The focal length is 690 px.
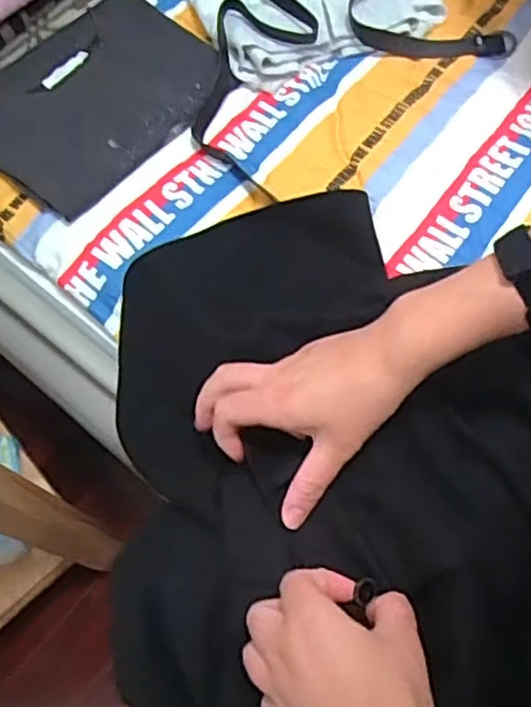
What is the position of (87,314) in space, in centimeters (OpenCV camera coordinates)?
(-17.7, -4.1, 69.9)

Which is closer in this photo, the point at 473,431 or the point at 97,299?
the point at 473,431

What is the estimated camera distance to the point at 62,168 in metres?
0.723

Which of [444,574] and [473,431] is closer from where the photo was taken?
[444,574]

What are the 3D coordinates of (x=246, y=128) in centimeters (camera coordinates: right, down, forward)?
(-2.1, -25.4, 75.5)

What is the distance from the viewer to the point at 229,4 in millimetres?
744

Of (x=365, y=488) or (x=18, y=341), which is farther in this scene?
(x=18, y=341)

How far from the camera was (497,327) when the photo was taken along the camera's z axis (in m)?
0.394

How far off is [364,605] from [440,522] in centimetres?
7.1

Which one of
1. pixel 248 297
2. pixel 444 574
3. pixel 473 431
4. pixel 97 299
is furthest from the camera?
pixel 97 299

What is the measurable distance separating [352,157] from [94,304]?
1.015ft

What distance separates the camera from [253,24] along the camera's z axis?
2.450 ft

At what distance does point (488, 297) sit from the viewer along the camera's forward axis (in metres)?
0.387

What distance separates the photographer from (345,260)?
638mm

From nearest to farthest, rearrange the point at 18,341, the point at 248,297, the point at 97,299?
1. the point at 248,297
2. the point at 97,299
3. the point at 18,341

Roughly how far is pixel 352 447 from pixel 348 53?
534 mm

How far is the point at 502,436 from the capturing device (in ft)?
1.565

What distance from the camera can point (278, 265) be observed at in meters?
0.636

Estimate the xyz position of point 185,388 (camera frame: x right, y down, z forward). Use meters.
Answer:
(-0.065, 0.027, 0.581)

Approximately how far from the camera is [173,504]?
508 mm

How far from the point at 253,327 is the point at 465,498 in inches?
8.95

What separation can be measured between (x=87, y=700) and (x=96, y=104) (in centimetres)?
76.0

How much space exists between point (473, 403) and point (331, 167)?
344 millimetres
